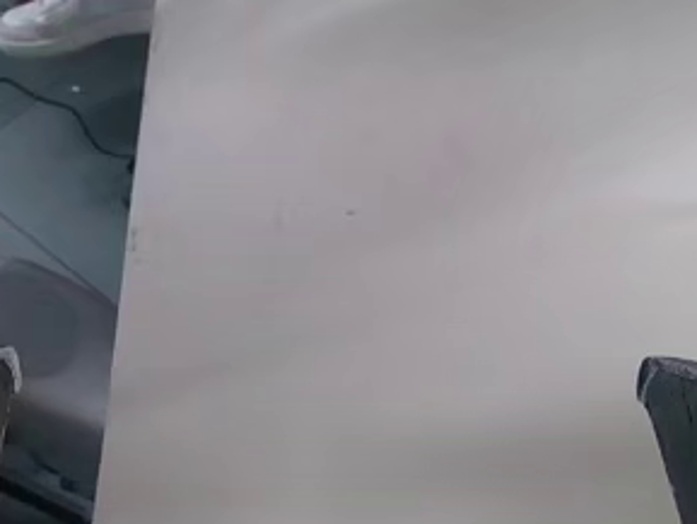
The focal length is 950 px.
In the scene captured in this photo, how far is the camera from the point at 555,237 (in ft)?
0.988

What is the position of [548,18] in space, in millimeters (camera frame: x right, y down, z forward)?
(71, -87, 356)

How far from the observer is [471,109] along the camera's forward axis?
0.335 m

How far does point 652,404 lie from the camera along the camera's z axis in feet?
0.344

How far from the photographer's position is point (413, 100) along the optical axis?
341 mm

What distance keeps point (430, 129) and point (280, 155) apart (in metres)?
0.052

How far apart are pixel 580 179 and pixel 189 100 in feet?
0.471

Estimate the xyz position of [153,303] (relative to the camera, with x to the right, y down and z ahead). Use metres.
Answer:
(-0.064, 0.013, 0.305)

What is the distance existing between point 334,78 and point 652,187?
118 millimetres

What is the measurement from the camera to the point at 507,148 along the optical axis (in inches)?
12.73

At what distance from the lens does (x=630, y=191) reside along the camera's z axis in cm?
30.8

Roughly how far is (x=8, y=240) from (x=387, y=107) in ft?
3.384

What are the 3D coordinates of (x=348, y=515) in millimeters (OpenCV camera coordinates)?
(0, 69, 256)

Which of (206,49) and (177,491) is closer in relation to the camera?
(177,491)

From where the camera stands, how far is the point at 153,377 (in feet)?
0.948

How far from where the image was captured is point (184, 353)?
292mm

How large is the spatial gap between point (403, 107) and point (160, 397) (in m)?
0.134

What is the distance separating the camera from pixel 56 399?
1.451ft

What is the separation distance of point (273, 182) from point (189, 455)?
102 millimetres
